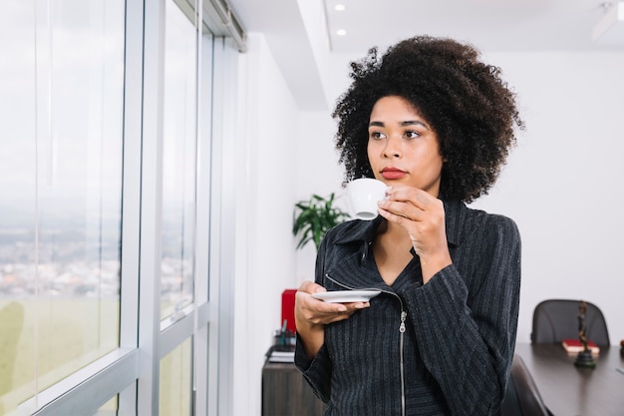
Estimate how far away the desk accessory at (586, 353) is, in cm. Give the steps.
Edge pixels: (585, 302), (580, 368)
Actual span ≈ 33.2 cm
Span in pixels = √((585 − 580)² + (368 − 302)²) = 66 px
Focal length ≈ 610 px
Depth = focal length × actual span / span in pixels = 610 × 33.2 / 66 = 306.8 cm
